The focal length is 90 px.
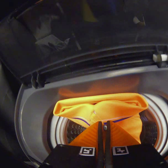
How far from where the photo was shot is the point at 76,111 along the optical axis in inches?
6.27

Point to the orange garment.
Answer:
[101, 108]

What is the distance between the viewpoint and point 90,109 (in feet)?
0.511

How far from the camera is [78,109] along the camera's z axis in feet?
0.523

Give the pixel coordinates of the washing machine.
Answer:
[36,111]

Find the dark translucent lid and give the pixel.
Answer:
(101,26)

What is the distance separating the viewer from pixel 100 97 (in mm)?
156

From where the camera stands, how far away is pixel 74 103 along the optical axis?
16.7cm

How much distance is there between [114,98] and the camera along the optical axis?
5.90 inches
